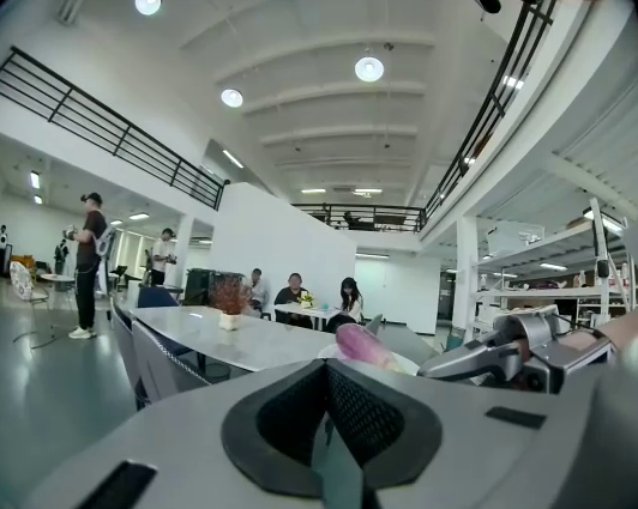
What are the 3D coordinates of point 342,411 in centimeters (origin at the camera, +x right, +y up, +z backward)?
(1.3, -8.4, -7.6)

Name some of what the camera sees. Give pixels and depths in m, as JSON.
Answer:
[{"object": "eggplant", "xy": [365, 346], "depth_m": 0.225}]

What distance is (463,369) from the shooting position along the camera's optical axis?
123 millimetres

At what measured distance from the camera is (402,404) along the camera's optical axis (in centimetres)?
5.1

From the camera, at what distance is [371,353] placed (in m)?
0.214

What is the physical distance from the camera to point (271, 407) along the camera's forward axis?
0.186ft

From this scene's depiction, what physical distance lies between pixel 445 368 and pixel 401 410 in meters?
0.137

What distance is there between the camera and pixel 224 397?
0.058 m

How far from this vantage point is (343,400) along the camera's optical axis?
0.077m

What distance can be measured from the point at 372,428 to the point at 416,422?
0.026 meters

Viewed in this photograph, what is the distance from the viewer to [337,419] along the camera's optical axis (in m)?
0.078

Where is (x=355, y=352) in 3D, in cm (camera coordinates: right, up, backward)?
(5.1, -13.6, -22.7)

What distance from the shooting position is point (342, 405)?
0.077 metres
